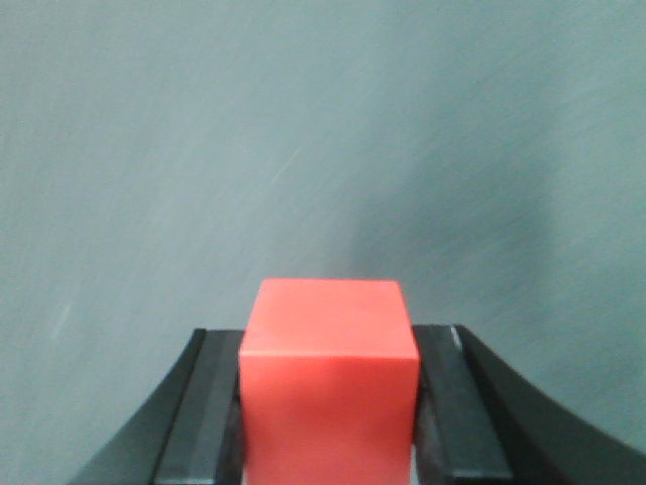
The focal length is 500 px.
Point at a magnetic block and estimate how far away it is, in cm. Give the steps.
Pixel: (330, 358)
Endpoints: (240, 381), (417, 381)
Apparent size = 417 − 240 = 177 px
True size ≈ 3.3 cm
Depth = focal length × true size ÷ apparent size = 500 × 3.3 ÷ 177 = 9.3 cm
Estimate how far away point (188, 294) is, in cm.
24.9
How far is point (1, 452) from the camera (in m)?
0.247
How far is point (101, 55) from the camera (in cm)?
28.8
